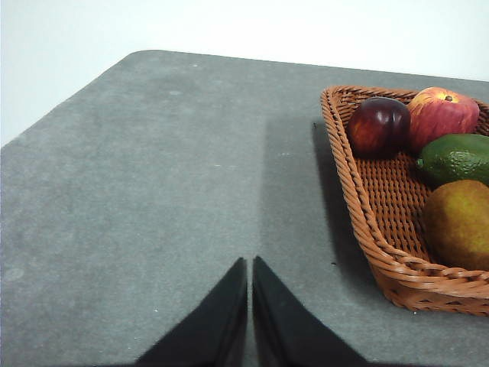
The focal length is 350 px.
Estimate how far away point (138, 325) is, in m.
0.216
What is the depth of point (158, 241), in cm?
27.4
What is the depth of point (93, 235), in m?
0.275
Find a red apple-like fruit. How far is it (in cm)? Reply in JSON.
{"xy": [443, 115], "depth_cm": 34.7}
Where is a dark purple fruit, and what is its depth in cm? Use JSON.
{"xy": [380, 126], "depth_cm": 35.1}
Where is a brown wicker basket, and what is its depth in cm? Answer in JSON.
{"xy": [367, 230], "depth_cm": 21.1}
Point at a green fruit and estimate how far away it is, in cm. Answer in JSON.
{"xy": [456, 157], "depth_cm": 31.3}
